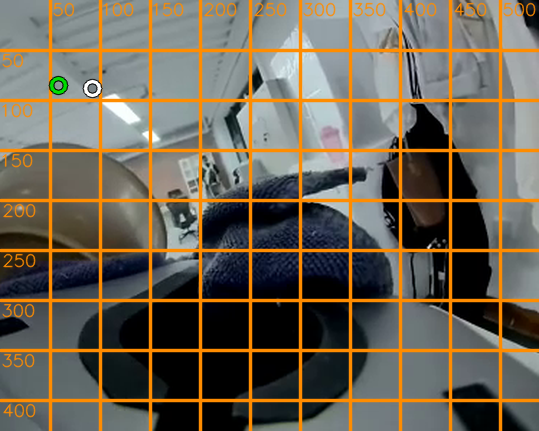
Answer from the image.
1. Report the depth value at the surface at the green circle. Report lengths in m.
approx. 1.37 meters
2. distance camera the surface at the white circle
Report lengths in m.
approx. 1.63 meters
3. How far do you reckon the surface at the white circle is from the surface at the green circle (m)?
approx. 0.41 meters
